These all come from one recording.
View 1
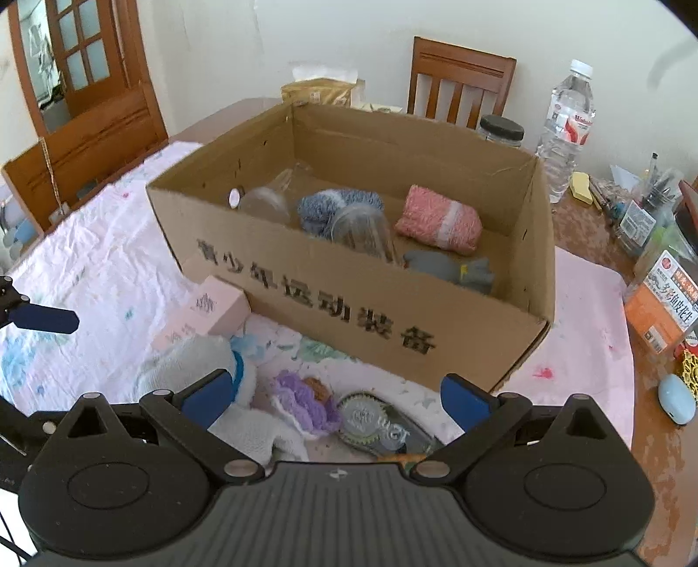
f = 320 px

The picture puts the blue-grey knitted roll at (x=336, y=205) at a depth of 293 mm.
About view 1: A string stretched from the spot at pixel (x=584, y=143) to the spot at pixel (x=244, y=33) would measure 1547 mm.
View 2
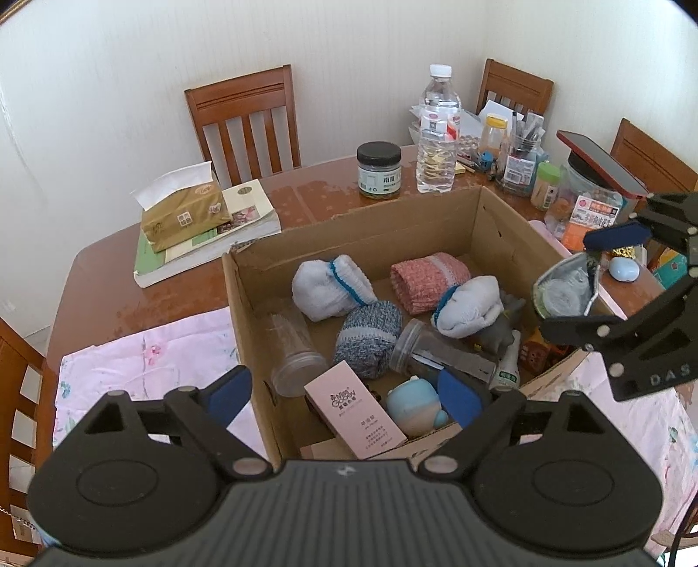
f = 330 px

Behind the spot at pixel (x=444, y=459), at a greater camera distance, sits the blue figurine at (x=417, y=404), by 187 mm.
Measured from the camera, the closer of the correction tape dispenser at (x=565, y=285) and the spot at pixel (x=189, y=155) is the correction tape dispenser at (x=565, y=285).
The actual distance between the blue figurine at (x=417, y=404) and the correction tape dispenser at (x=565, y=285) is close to 146 mm.
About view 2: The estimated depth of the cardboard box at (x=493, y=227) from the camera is 340 mm.
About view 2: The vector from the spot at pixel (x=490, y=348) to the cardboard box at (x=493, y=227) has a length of 147 mm.
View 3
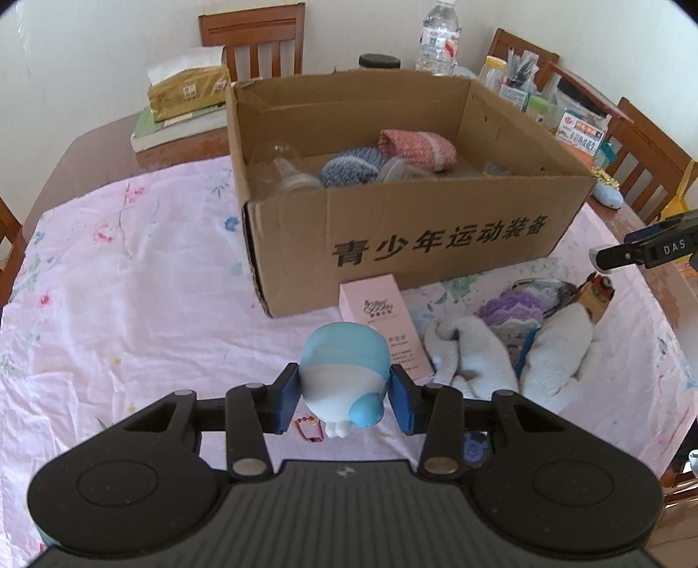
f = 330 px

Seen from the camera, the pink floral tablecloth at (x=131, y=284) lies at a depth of 239 mm.
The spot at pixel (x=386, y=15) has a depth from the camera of 940 mm.
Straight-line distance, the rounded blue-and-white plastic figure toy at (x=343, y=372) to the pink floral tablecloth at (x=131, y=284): 221 mm.
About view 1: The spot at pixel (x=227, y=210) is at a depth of 183 mm.
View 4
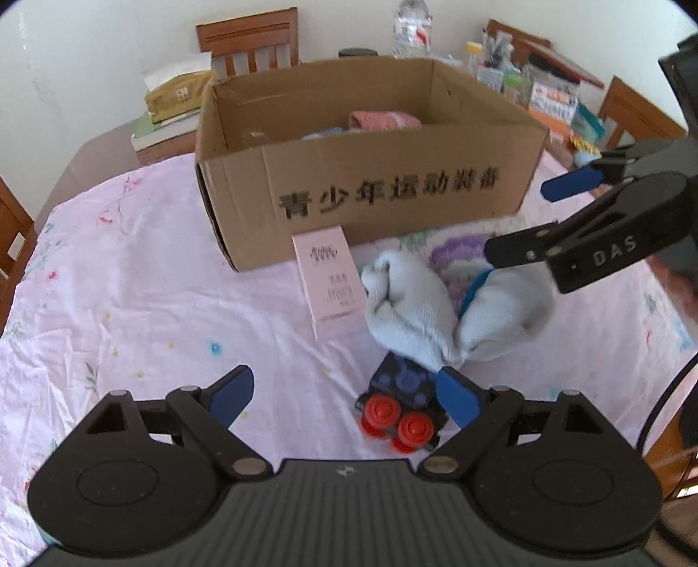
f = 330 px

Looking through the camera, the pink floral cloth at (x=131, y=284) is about 251 mm away.
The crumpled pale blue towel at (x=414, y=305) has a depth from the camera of 169 mm.
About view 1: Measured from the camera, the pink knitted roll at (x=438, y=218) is 296 mm away.
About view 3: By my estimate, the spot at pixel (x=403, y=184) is 164 mm from the camera.
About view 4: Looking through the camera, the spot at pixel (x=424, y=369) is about 179 mm away.
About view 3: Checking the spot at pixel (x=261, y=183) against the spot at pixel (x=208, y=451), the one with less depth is the spot at pixel (x=208, y=451).
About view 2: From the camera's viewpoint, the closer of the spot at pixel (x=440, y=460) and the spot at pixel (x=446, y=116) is the spot at pixel (x=440, y=460).
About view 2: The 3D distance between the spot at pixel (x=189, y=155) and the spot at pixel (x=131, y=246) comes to 750 mm.
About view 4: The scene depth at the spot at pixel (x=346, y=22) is 982 mm.
